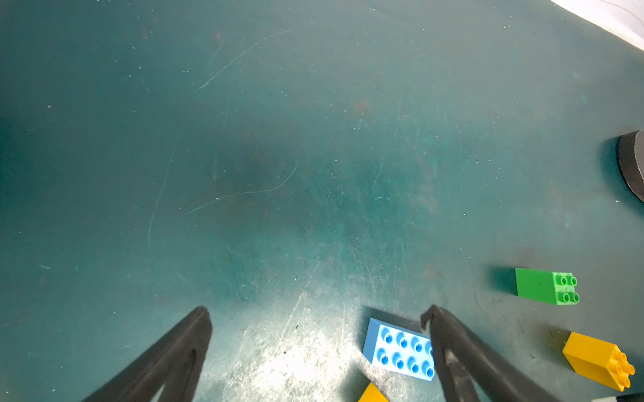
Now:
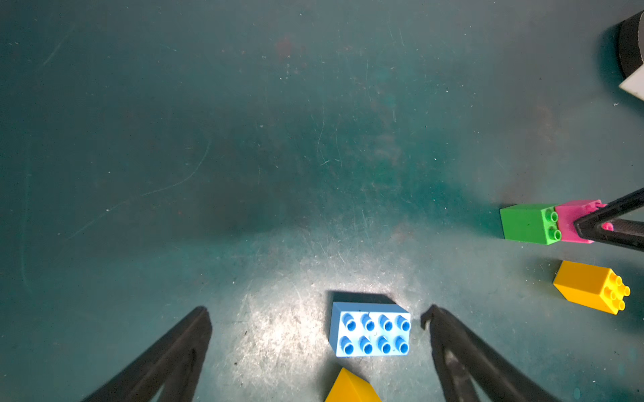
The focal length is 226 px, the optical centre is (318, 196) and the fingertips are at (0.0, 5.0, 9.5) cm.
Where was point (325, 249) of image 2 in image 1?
[369, 269]
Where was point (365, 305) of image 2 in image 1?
[397, 326]
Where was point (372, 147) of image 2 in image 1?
[415, 194]
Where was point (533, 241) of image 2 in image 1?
[544, 301]
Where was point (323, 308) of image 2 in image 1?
[361, 321]
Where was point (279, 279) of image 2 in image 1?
[330, 286]
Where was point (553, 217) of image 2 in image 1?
[563, 281]
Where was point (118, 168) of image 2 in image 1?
[231, 169]
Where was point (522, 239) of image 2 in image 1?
[533, 298]
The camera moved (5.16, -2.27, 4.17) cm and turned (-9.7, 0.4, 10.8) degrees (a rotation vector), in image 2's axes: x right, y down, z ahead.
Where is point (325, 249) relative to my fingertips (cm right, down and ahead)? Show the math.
Same point in image 1: (369, 269)
Lens distortion: small
Corrected for the turn = (369, 269) rotated by (9.7, -0.4, -10.8) degrees = (374, 219)
Parallax in x = 374 - 325 = 49 px
Pixels from centre = 374 - 318 = 56 px
Depth = (focal length * move right - pixels from centre * move ahead) / parallax = (226 * 5.16 - 56 * 4.17) / 49 = (1166.16 - 233.52) / 49 = 932.64 / 49 = 19.0 cm
Right of the camera ≈ 0.6 cm
Down from the camera ≈ 4.2 cm
Offset = (right, down, depth) - fingertips = (0.6, 4.2, 19.0) - (0.0, 5.0, 9.5) = (0.6, -0.8, 9.5) cm
Between the fingers? no
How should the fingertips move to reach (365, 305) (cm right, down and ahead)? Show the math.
Same point in image 1: (397, 326)
Lens distortion: small
Corrected for the turn = (397, 326) rotated by (9.7, -0.4, -10.8) degrees = (408, 264)
Parallax in x = 408 - 365 = 43 px
Pixels from centre = 408 - 318 = 90 px
Depth = (focal length * move right - pixels from centre * move ahead) / parallax = (226 * 5.16 - 90 * 4.17) / 43 = (1166.16 - 375.3) / 43 = 790.86 / 43 = 18.4 cm
Right of the camera ≈ 3.8 cm
Down from the camera ≈ 8.4 cm
Offset = (right, down, depth) - fingertips = (3.8, 8.4, 18.4) - (0.0, 5.0, 9.5) = (3.8, 3.4, 8.9) cm
Between the fingers? no
